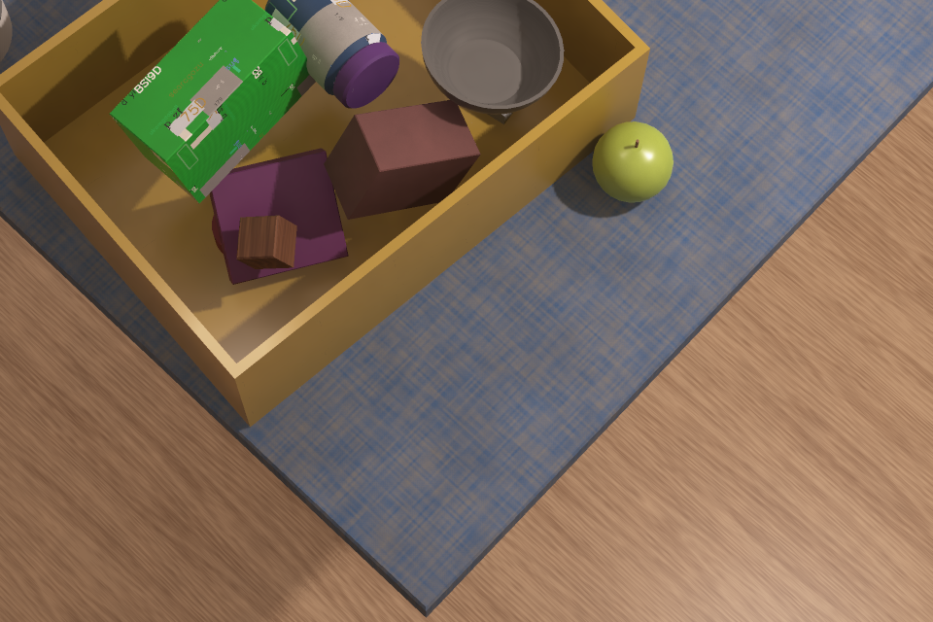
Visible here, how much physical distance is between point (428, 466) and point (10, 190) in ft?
1.323

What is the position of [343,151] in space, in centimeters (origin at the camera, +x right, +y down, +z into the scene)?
(-9.2, -12.0, 145.4)

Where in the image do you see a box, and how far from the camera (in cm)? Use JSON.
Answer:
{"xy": [400, 158], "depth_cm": 142.6}

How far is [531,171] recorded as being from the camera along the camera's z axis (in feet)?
4.880

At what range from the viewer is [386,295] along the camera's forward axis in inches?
57.87

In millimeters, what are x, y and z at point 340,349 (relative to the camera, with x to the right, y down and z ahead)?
(-97, 30, 1492)

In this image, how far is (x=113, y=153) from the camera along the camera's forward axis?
1.554m

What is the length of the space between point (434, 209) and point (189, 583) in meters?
1.093

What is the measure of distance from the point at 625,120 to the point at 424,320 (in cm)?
23.2

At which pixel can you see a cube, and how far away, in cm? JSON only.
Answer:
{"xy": [266, 242], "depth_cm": 144.0}

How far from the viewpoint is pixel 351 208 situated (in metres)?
1.460

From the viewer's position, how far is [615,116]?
153.3 cm

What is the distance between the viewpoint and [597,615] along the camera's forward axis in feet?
7.781

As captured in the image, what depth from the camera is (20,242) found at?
2.527 m

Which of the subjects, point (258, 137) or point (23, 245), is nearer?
point (258, 137)

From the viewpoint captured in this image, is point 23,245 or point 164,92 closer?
point 164,92

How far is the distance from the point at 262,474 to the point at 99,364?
25.7 centimetres

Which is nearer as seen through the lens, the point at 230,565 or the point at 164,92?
the point at 164,92

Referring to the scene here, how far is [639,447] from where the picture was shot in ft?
8.021
